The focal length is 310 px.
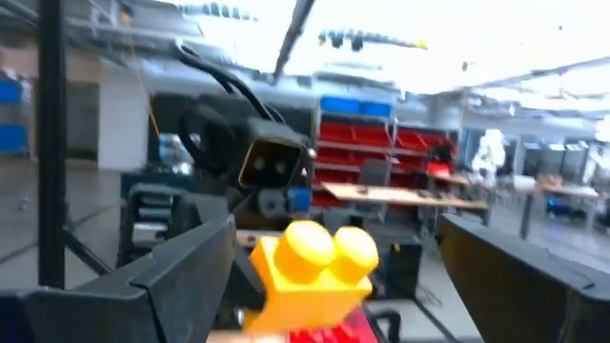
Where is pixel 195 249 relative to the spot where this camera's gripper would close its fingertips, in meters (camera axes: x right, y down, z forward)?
(-0.040, 0.002, -0.028)

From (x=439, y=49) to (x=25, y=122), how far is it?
18.141 ft

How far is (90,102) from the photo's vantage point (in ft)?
15.697

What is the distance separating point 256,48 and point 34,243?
3557mm

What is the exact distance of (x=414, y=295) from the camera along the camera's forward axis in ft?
8.758

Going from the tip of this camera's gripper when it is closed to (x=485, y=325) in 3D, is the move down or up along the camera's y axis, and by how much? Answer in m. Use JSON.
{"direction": "down", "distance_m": 0.023}

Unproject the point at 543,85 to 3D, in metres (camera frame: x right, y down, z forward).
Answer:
(3.798, -1.395, 4.872)

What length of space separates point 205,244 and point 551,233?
632.0 centimetres

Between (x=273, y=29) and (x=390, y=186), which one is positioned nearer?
(x=273, y=29)

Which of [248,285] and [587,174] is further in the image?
[587,174]

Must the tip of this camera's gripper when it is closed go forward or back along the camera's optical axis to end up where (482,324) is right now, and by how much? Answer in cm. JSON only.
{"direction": "back", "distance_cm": 2.6}

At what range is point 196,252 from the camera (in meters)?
0.082

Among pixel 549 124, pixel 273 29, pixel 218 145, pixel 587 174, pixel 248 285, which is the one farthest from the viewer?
pixel 549 124

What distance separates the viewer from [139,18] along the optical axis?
13.719ft

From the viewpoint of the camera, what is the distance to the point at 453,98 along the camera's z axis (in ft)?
16.701

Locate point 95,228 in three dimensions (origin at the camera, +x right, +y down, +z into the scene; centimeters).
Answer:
(-227.3, 60.2, 327.9)

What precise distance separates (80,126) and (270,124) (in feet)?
18.985

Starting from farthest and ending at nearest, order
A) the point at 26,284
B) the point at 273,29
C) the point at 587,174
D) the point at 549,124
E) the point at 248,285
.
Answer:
the point at 549,124, the point at 587,174, the point at 273,29, the point at 26,284, the point at 248,285

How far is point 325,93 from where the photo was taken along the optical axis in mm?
4970

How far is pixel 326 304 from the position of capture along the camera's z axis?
0.544 feet

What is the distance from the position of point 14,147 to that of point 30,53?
3.807ft

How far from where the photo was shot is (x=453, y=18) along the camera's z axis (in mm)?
3731

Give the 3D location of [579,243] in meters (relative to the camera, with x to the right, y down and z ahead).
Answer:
(4.061, 1.061, 4.536)

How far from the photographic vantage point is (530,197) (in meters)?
3.618

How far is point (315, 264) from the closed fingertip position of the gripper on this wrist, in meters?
0.043

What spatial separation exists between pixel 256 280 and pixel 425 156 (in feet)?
16.025
